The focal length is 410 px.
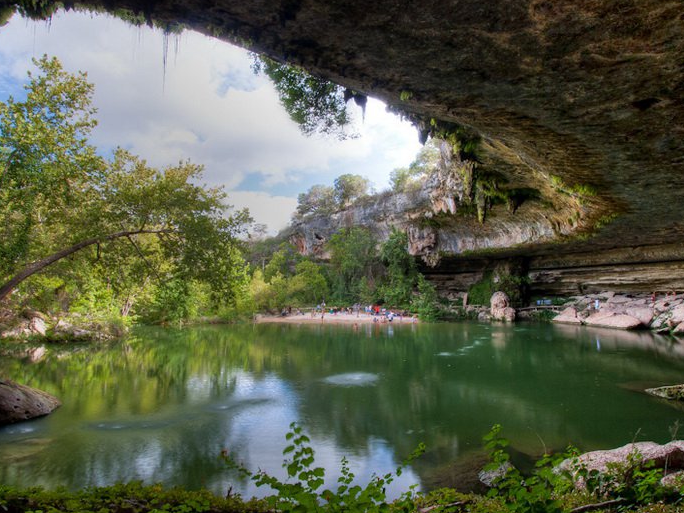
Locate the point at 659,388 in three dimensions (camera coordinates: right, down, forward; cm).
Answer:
(661, 276, 830)

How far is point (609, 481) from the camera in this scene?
3738mm

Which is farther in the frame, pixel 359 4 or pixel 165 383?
pixel 165 383

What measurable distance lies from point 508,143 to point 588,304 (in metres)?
21.6

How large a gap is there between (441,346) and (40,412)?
1294cm

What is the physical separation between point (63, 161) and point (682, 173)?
14.3 meters

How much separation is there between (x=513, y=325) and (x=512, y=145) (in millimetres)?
18073

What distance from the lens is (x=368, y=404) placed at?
8.68 metres

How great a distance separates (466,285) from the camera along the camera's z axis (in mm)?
29987

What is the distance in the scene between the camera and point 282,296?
35040mm

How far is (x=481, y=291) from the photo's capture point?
27.7 metres

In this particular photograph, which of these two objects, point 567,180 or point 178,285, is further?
point 178,285

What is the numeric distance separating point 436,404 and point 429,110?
19.6ft

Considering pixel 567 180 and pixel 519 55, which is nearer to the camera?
pixel 519 55

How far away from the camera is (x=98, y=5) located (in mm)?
3574

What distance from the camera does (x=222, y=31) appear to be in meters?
3.76

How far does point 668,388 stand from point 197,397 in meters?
10.1

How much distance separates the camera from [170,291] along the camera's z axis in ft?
42.4

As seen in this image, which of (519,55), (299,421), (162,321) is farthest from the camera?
(162,321)

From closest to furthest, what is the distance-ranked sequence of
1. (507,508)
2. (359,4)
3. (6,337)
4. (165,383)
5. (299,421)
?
(507,508), (359,4), (299,421), (165,383), (6,337)

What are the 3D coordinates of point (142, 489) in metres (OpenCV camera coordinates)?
(-1.78, 2.08, 3.58)

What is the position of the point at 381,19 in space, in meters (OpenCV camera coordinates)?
(0.33, -1.95, 3.38)

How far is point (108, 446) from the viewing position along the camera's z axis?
6464 millimetres
